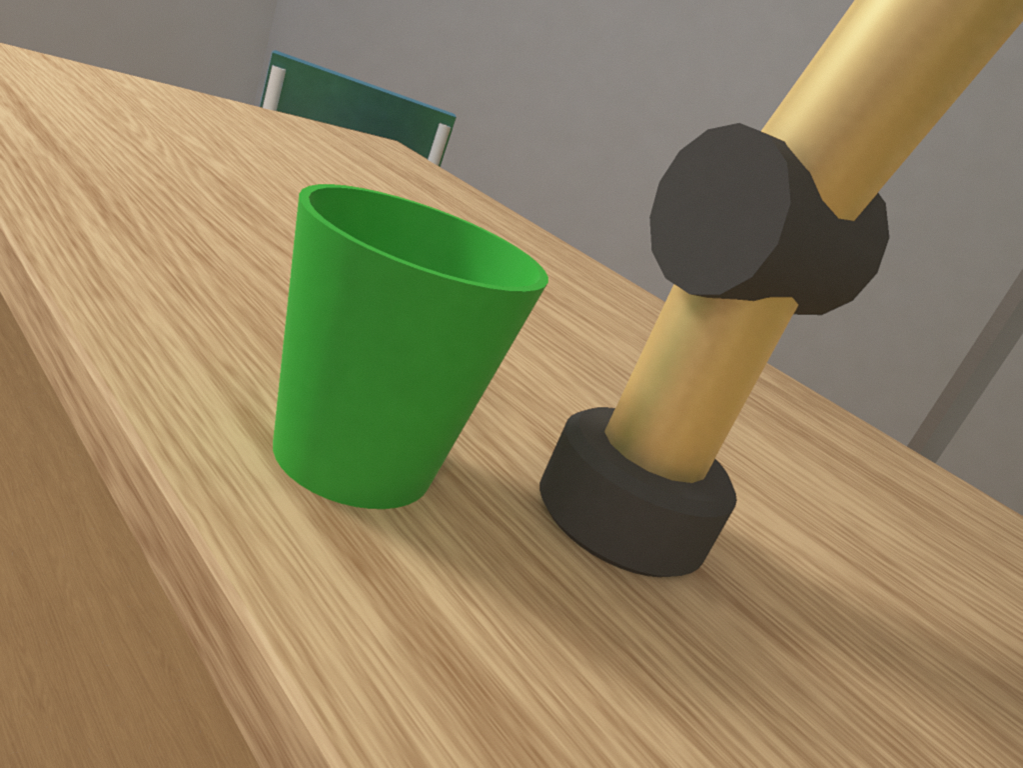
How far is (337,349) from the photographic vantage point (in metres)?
0.226

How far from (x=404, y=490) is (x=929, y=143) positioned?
312.0 cm

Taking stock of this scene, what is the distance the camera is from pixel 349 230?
0.883 feet

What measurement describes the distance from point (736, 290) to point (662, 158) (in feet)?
10.328

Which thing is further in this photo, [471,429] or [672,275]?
[471,429]

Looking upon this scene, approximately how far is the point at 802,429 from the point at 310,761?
0.413 metres

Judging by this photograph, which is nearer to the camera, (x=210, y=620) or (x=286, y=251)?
(x=210, y=620)

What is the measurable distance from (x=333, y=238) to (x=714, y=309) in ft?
0.408

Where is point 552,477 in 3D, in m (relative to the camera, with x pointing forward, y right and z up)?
(0.289, 0.016, -0.035)

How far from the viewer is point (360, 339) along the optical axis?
0.726 ft

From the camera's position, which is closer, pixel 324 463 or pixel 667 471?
pixel 324 463

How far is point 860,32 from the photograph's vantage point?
217 mm

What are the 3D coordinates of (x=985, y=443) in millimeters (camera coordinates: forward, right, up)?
(2938, 1810, -227)

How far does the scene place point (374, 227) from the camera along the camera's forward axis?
0.904ft

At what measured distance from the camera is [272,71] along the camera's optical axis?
1.619 metres

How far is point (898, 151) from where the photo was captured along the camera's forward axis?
0.742 feet

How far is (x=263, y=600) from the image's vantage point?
0.202 m
